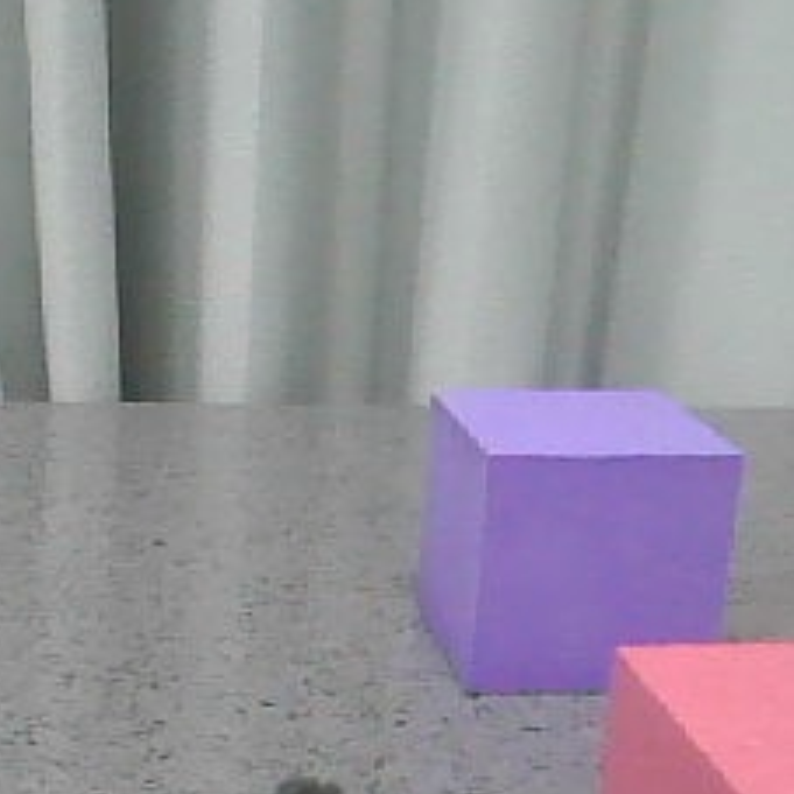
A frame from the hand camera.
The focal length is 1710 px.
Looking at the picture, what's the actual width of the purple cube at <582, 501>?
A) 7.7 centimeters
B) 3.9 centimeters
A
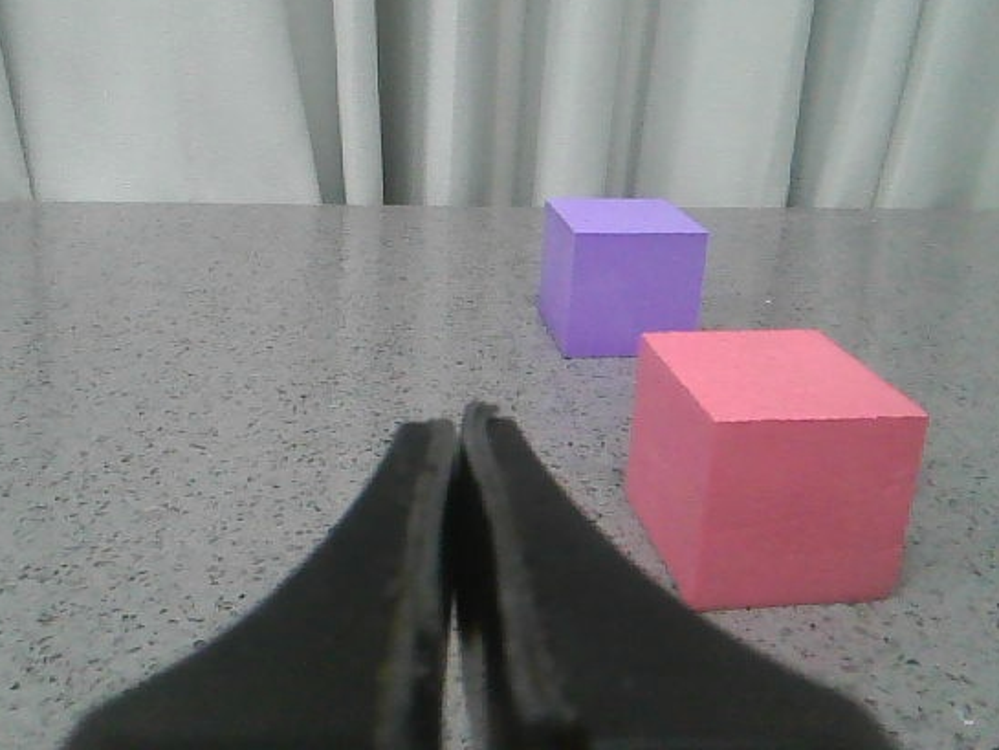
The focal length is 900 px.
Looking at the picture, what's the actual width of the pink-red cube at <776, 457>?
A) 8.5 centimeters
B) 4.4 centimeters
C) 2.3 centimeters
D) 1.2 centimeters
A
